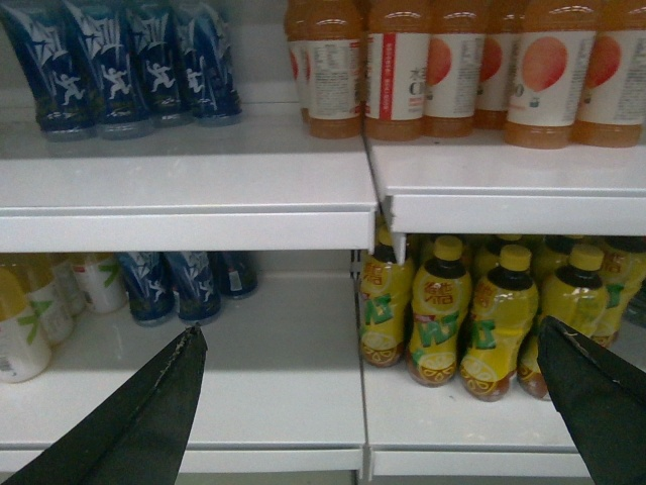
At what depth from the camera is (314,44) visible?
1.432 feet

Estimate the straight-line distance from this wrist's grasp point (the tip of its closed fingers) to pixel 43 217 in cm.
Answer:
33.0

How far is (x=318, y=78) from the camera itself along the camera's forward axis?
45.2 centimetres

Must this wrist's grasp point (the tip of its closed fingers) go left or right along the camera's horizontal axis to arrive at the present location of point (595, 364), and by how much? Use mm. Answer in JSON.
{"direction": "right", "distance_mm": 44}

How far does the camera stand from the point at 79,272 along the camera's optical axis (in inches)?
25.07

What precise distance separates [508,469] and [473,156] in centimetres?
36.0

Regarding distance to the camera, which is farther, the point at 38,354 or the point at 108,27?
the point at 38,354

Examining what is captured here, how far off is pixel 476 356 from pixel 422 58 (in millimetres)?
345

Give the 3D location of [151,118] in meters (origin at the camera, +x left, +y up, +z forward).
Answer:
(0.238, 0.178, 0.535)

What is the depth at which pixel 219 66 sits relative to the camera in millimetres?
528

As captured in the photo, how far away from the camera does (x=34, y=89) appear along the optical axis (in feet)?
1.589

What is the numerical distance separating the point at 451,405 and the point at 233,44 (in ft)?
1.858

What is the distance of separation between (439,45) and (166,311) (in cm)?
54.7

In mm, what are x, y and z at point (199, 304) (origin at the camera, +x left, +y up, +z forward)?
(210, -83, 643)

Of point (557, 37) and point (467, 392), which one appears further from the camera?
point (467, 392)

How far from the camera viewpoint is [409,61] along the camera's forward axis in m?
0.405

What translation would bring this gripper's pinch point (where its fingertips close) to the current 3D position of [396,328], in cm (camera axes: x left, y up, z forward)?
(-7.5, -7.7, 43.0)

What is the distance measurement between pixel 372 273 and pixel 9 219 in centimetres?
35.7

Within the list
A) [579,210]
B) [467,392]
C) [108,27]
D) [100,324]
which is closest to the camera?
[579,210]

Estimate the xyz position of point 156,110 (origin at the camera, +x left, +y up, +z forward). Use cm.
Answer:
(23.6, 19.2, 54.6)

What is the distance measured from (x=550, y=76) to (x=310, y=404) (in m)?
0.453

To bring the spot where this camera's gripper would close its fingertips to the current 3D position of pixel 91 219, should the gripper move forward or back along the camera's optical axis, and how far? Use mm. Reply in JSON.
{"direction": "forward", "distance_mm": 221}

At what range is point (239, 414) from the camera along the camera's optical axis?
0.512 metres

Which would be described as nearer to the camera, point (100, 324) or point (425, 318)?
point (425, 318)

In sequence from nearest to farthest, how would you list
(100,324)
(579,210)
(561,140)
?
(579,210) < (561,140) < (100,324)

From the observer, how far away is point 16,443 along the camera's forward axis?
1.581 feet

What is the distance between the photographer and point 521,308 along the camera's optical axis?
17.22 inches
